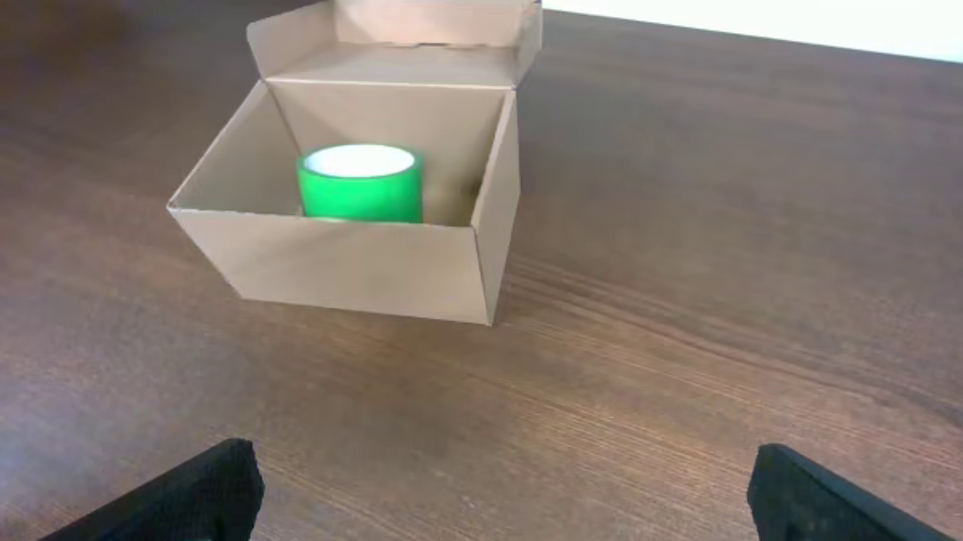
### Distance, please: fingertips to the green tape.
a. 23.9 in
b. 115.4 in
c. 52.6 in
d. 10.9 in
d

